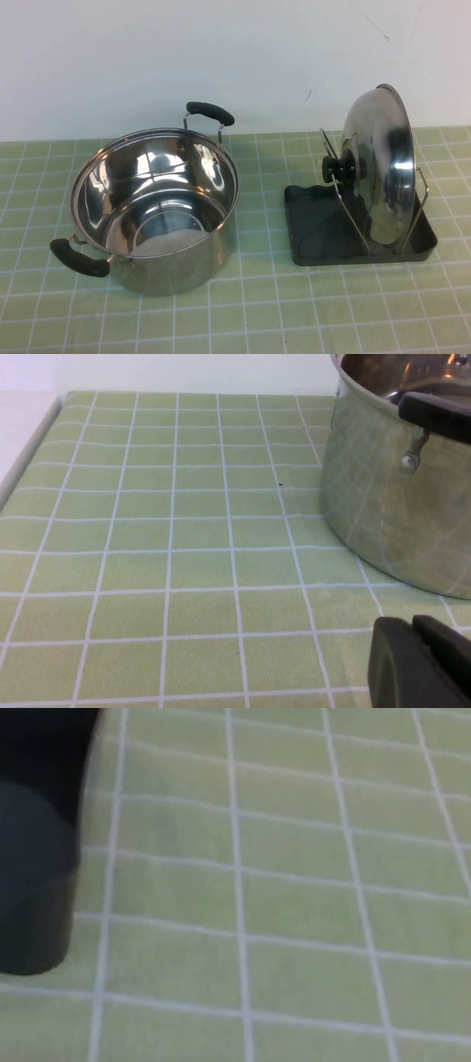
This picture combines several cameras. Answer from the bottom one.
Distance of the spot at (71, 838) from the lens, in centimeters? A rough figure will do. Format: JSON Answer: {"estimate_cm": 40}
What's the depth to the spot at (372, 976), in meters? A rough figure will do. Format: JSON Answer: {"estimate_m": 0.38}
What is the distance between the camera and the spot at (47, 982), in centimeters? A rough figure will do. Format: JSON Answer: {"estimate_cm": 34}
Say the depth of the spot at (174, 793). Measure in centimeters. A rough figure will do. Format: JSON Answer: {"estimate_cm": 44}
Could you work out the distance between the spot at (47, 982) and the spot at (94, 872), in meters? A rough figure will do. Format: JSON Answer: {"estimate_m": 0.06}
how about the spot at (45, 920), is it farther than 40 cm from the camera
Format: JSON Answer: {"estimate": false}
